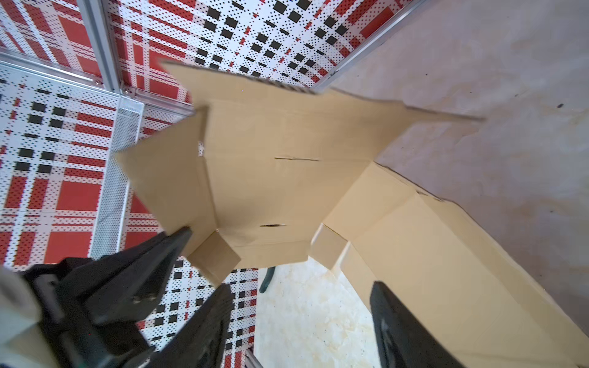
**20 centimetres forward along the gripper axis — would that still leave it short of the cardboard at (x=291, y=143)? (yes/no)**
No

